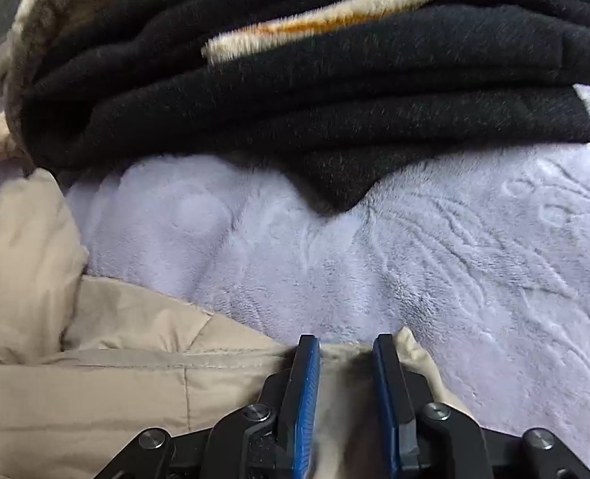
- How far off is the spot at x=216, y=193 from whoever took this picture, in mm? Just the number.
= 168
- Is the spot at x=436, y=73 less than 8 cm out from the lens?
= no
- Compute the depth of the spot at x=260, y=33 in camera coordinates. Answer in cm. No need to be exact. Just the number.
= 14
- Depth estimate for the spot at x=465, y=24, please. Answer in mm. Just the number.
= 124
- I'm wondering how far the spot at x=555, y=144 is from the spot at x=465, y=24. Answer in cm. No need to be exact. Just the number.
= 8
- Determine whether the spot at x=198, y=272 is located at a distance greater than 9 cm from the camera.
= yes
